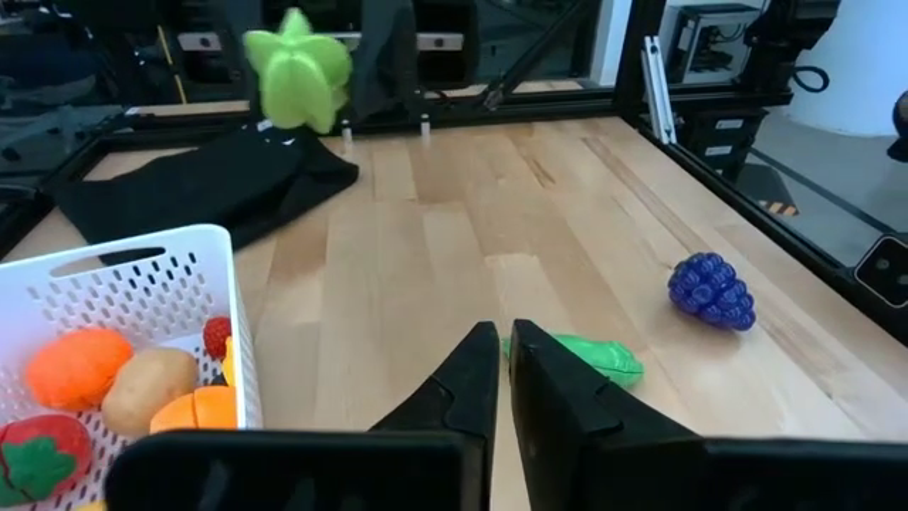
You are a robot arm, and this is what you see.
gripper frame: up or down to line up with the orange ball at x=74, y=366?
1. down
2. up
1. down
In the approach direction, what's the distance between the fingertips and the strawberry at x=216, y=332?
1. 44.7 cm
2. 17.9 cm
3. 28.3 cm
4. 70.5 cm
2. 17.9 cm
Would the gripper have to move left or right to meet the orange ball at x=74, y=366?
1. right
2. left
2. left
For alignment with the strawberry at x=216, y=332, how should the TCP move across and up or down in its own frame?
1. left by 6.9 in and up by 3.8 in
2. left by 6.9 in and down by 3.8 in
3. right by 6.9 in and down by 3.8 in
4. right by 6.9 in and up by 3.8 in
2. left by 6.9 in and down by 3.8 in
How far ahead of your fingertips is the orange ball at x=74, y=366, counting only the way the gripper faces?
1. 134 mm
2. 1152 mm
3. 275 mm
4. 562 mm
1. 134 mm
